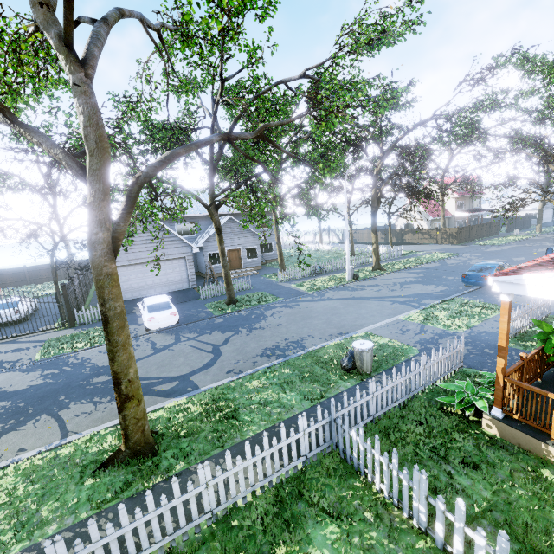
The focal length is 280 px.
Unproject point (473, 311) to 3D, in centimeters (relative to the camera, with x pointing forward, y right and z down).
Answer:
(1312, 933, 162)

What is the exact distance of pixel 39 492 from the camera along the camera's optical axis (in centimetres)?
575

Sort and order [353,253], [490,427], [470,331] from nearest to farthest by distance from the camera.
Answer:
1. [490,427]
2. [470,331]
3. [353,253]

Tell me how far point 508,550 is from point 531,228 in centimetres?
5919

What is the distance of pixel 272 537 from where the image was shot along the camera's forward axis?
441cm

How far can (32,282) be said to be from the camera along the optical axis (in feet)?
108

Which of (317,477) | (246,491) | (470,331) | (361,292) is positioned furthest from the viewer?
(361,292)

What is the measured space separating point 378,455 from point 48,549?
495 centimetres

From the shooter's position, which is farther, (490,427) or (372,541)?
(490,427)

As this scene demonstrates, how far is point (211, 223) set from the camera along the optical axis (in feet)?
96.8

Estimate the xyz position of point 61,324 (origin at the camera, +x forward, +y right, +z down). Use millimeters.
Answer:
(16969, -13230, 2890)

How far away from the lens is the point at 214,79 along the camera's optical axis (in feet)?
47.4

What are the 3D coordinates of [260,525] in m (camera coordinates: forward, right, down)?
(4.62, -0.28, 4.13)

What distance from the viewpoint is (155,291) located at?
2019 centimetres

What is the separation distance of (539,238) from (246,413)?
45.1 meters

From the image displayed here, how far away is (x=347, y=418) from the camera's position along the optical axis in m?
5.45

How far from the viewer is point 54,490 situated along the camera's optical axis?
5789 mm

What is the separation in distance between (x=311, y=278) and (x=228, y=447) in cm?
1812

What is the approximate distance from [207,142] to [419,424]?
8.42 meters

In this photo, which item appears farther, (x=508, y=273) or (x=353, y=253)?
(x=353, y=253)

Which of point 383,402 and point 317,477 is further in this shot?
point 383,402

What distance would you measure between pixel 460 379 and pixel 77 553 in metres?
9.22

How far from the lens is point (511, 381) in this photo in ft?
18.6
